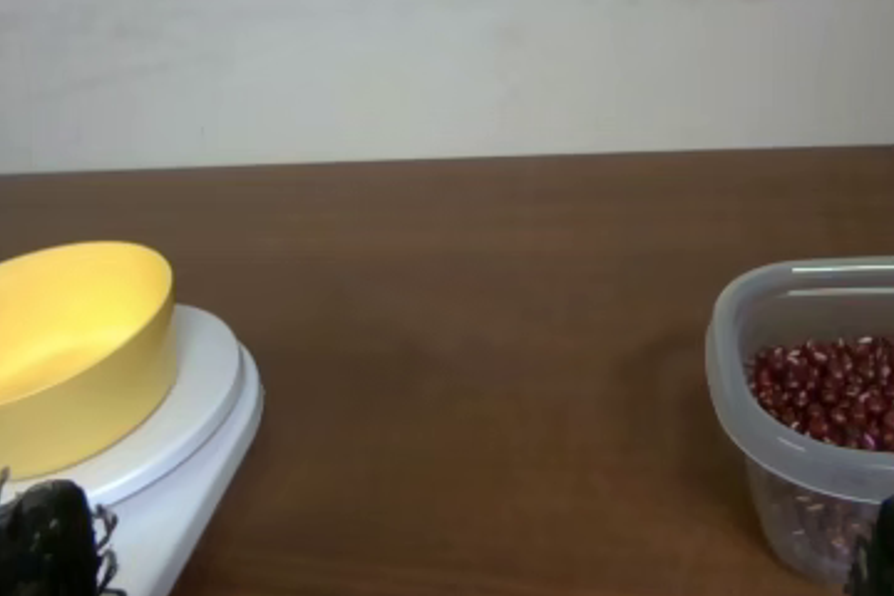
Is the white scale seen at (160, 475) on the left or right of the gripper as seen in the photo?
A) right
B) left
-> B)
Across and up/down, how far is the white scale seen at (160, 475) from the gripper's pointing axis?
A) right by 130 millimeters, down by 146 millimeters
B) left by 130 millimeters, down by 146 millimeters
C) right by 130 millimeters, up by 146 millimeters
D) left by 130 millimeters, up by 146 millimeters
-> B)
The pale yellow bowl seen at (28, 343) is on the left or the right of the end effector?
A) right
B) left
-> B)
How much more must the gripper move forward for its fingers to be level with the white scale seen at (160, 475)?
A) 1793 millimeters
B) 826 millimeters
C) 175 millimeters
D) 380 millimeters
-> C)
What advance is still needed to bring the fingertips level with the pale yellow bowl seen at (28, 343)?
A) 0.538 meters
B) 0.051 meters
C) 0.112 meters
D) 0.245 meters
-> D)
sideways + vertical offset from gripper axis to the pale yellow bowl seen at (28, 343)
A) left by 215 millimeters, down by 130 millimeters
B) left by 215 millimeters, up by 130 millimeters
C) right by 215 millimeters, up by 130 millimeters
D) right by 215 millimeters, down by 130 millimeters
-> A)
